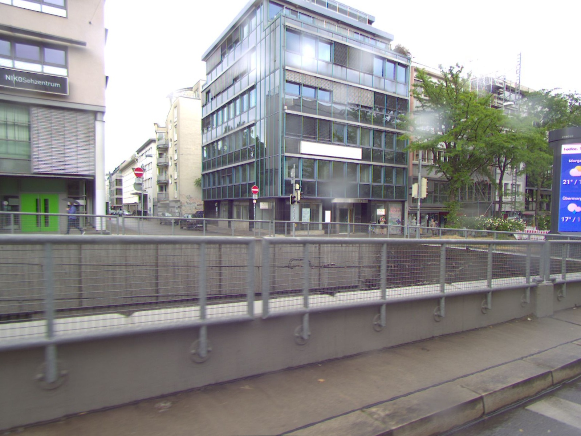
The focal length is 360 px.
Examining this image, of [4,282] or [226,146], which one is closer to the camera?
[4,282]

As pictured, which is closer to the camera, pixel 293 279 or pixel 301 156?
pixel 293 279

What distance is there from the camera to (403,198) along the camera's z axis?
35.5 meters

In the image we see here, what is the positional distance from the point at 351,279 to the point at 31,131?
17879mm

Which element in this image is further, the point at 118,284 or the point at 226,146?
the point at 226,146

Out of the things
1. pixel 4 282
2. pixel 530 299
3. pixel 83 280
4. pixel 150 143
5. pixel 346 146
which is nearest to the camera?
pixel 530 299

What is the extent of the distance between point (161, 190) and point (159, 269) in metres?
49.8

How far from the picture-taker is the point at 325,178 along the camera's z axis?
2943 cm

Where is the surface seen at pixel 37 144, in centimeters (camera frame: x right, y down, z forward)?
(-1349, -375, 1835)

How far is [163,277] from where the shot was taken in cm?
1029

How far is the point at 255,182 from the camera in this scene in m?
25.9

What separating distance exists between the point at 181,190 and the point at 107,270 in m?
44.1

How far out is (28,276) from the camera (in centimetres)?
851

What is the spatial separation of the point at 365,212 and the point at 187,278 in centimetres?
2423

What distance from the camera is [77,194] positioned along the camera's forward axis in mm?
20668

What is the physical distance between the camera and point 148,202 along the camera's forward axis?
236 ft

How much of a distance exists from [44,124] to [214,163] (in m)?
19.9

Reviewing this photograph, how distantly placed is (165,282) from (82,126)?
13.8m

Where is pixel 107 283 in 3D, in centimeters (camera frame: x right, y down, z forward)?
(-499, 172, 948)

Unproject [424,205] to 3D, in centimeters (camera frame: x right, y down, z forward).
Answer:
(1342, -121, 3690)

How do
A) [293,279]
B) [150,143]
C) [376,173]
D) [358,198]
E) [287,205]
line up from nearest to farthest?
[293,279] → [287,205] → [358,198] → [376,173] → [150,143]

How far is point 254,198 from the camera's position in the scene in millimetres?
25943

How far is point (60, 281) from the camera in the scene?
885cm
